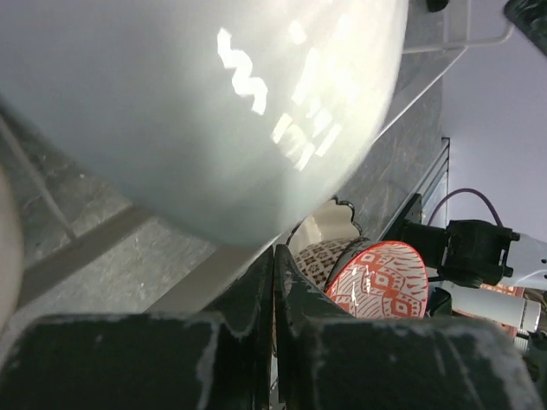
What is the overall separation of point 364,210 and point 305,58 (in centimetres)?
36.7

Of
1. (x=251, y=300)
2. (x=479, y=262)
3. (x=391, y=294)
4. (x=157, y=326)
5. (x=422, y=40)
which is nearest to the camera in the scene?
(x=157, y=326)

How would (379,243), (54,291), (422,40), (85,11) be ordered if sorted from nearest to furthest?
(85,11) → (54,291) → (379,243) → (422,40)

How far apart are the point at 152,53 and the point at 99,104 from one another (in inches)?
0.63

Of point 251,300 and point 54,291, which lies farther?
point 54,291

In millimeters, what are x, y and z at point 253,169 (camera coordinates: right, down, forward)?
(-5, -10, 91)

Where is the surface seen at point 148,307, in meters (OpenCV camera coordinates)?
(-0.075, 0.061, 0.201)

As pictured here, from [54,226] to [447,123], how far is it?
0.738 m

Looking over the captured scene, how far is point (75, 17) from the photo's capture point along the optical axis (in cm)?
6.3

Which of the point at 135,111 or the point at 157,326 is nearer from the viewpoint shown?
the point at 157,326

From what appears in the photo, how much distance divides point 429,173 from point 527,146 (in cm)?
19.4

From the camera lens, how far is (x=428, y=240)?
1.586 ft

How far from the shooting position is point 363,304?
11.57 inches

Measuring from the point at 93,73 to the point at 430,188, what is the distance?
685mm

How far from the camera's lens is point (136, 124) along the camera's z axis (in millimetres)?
74

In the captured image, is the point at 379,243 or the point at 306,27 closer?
the point at 306,27

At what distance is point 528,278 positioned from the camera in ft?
1.313

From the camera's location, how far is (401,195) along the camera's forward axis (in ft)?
1.733

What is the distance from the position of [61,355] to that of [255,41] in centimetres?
6.6

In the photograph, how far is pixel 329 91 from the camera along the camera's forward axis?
0.288 ft

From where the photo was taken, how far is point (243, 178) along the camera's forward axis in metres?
0.092

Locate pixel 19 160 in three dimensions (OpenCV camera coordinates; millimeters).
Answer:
(-106, -19, 142)

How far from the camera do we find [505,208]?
719 mm
